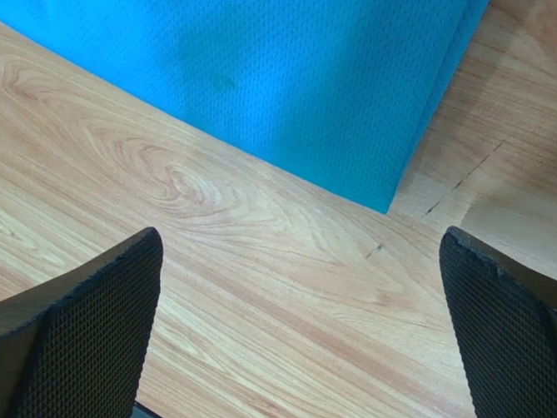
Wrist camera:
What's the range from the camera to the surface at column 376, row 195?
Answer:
154 mm or so.
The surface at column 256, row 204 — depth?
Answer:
The camera is 190 mm from the surface at column 256, row 204.
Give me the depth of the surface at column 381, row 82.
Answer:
133 mm.
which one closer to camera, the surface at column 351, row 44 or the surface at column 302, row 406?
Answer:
It looks like the surface at column 351, row 44 is nearer.
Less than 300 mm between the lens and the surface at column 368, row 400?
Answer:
yep
